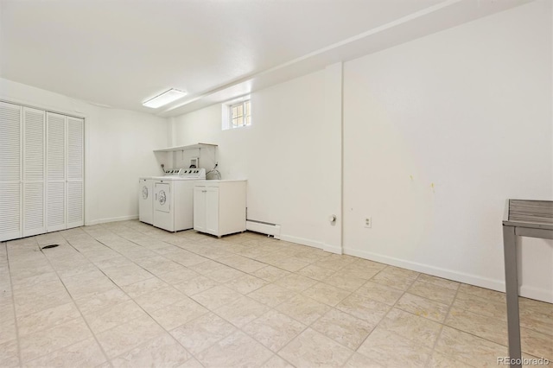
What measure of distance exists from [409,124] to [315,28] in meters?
1.38

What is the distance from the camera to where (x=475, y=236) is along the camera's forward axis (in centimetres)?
223

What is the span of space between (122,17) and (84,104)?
3.37m

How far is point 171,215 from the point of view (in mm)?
4281

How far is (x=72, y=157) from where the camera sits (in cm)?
462

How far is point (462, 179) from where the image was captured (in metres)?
2.29

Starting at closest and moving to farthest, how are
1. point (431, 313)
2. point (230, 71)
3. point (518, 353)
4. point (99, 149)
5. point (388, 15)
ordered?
point (518, 353)
point (431, 313)
point (388, 15)
point (230, 71)
point (99, 149)

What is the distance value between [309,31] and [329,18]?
0.26m

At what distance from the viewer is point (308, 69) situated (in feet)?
10.9

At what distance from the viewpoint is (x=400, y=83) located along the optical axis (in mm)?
2641

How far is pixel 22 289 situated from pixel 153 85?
3137mm

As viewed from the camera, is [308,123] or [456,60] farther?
[308,123]

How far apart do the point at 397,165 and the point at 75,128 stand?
5.59 meters

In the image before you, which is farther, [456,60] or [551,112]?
[456,60]

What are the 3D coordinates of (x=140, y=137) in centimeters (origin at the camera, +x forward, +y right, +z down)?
(570, -317, -108)

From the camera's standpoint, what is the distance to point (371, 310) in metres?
1.81

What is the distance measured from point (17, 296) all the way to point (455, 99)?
4.20 m

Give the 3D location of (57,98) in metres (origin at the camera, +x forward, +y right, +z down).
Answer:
(4.30, -3.85, -1.50)

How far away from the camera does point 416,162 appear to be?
254cm

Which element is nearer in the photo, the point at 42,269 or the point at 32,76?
the point at 42,269

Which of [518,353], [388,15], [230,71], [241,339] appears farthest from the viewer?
[230,71]

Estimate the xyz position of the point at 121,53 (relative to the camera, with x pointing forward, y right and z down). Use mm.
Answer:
(2936, -1862, -1562)

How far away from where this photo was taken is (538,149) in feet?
6.47
